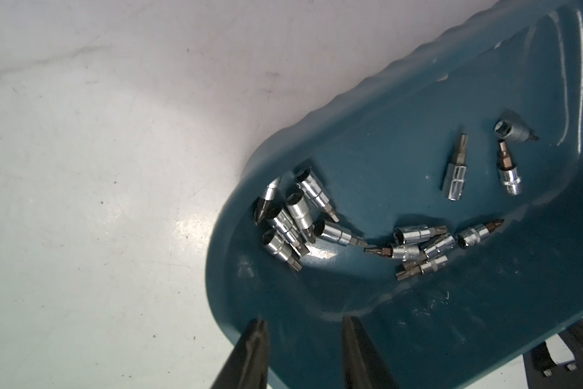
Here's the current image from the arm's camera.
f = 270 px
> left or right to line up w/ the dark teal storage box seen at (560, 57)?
Hmm, right.
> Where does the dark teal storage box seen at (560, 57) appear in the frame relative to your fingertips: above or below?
In the frame, the dark teal storage box seen at (560, 57) is above the fingertips.
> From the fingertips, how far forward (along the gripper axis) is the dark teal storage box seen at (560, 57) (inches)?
About 4.2 in, forward only.
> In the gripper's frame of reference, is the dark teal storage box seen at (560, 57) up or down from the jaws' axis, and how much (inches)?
It's 3.0 in up.
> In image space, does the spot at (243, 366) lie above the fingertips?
No.
